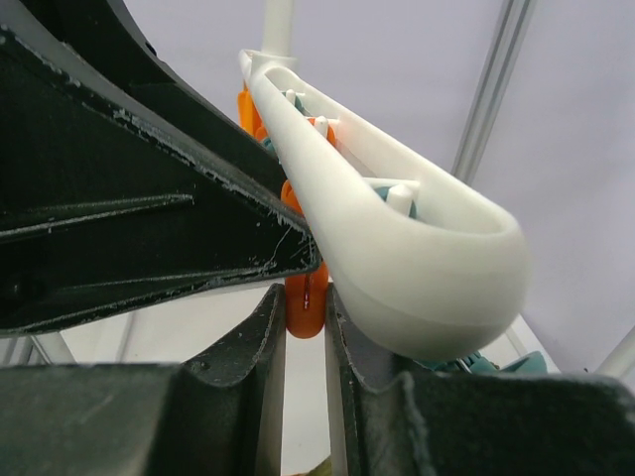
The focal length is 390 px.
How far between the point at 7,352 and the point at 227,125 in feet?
1.93

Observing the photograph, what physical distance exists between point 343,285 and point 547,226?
23.46 inches

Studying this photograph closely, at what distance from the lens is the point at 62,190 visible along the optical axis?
8.2 centimetres

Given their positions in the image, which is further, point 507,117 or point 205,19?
point 507,117

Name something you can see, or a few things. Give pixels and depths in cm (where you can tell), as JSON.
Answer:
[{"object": "orange clip", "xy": [307, 297], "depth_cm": 12.8}, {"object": "white hanger", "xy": [397, 238]}]

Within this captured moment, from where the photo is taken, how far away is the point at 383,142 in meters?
0.09

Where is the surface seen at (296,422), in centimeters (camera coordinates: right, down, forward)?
(-2.6, 22.7, 48.4)

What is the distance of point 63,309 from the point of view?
0.09 m

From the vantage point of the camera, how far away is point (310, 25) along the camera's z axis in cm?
48.9

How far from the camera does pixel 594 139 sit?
1.535 ft

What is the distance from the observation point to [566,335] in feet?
1.80

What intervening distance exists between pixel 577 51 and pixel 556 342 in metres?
0.40

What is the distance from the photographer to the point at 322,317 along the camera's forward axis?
0.13 meters

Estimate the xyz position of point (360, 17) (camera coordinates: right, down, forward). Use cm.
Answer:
(5.6, -29.0, 49.9)

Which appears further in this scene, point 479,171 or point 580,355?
point 479,171

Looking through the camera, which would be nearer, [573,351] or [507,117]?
[573,351]

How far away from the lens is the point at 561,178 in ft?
1.71

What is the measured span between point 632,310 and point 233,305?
536 mm
